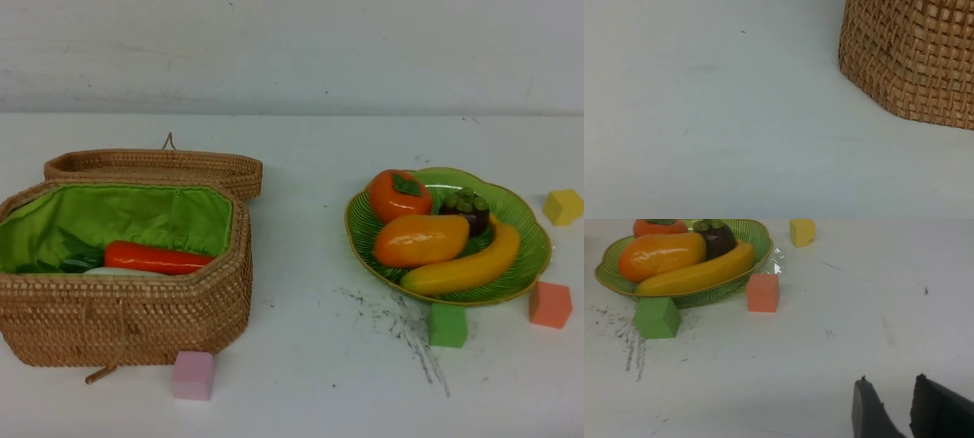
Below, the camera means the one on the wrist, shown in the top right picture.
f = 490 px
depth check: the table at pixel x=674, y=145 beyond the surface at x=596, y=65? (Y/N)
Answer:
N.
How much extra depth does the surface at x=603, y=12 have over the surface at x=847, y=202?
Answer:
11.1 cm.
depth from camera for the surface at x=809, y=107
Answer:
31.4 cm.
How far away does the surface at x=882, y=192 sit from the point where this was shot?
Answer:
26.7 cm.
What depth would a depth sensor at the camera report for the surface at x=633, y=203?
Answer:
25.2 cm.
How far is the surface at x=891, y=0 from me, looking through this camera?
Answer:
27.0 cm.
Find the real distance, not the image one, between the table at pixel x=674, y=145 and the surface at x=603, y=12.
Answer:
14.2 cm.
